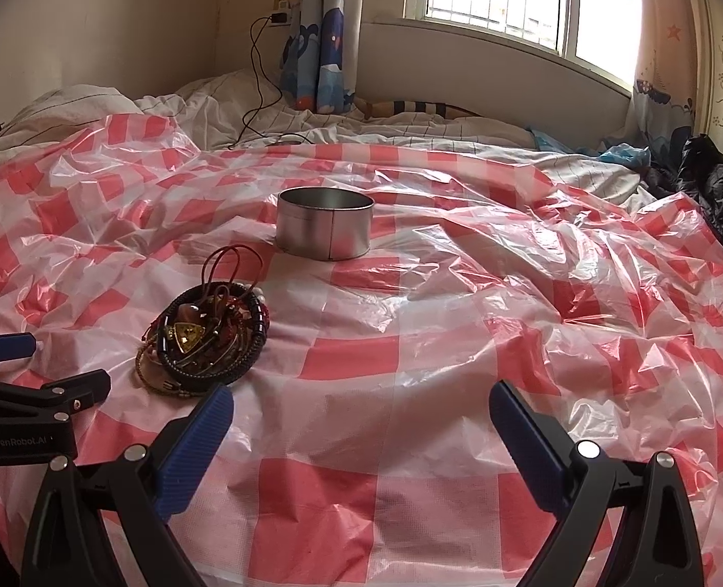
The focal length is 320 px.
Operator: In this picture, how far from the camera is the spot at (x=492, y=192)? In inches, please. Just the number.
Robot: 20.6
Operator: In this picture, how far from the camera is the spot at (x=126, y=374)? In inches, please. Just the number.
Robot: 6.1
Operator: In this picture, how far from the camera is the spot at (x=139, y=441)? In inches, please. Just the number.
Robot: 4.7
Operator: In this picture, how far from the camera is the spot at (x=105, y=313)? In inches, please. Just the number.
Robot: 7.4
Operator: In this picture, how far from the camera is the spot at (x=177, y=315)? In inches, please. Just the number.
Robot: 7.2
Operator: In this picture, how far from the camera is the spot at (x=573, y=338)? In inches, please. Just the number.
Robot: 8.3
